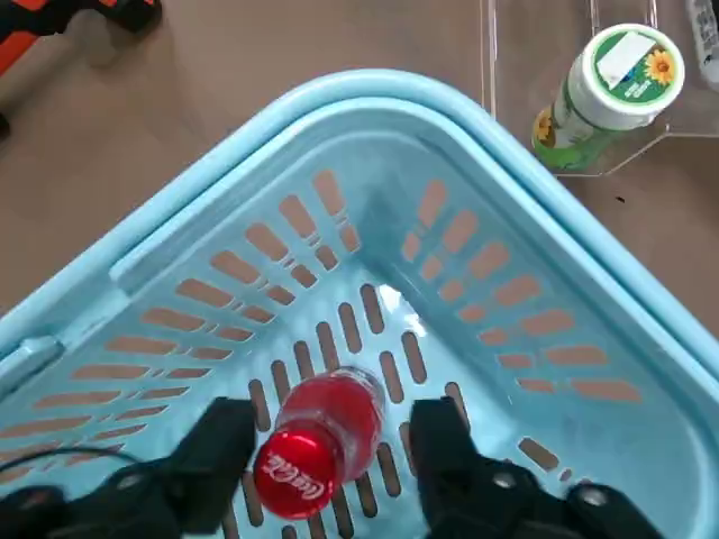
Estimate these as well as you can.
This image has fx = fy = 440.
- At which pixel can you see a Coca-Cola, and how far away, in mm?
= (321, 445), 136 millimeters
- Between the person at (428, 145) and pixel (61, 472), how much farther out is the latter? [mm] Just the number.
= Not in this picture.
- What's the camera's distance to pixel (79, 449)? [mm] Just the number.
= 247
